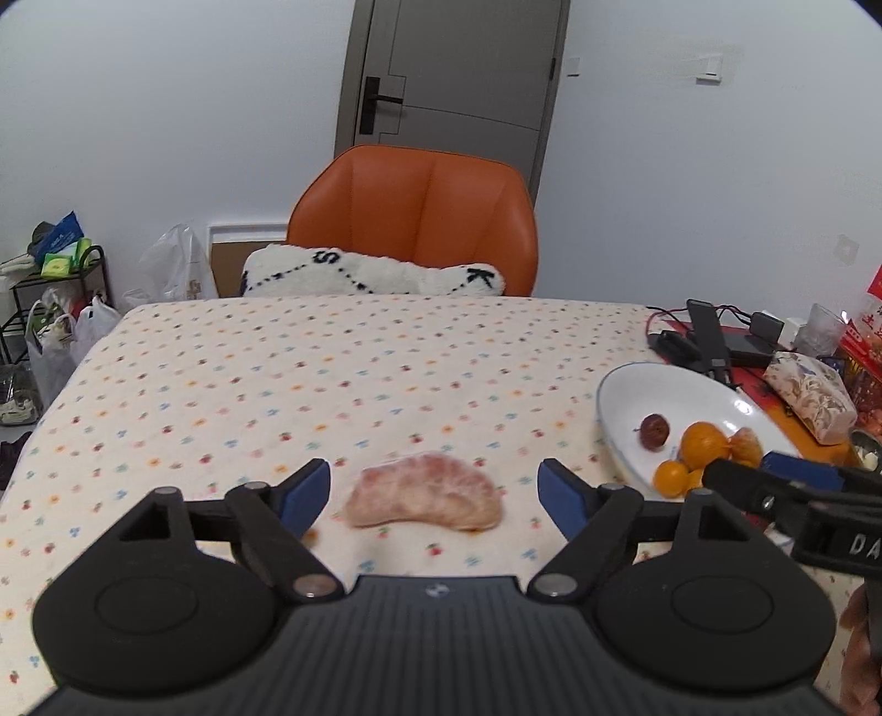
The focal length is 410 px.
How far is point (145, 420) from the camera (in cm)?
24.5
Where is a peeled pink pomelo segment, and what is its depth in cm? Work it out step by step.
Pixel: (433, 488)
Edge pixels: (354, 488), (496, 492)
Span in the image = sqrt((496 - 354)**2 + (492 - 488)**2) = 142 px
True span ~ 8.1 cm
Distance from the camera = focal length * true span / span in the image = 410 * 8.1 / 142 = 23.4 cm
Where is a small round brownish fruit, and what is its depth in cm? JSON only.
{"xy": [654, 428], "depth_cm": 28.2}
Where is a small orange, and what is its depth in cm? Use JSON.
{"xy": [672, 476], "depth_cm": 23.9}
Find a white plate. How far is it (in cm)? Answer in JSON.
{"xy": [635, 391], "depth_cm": 32.2}
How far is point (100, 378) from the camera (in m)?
0.269
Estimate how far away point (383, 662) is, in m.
0.043
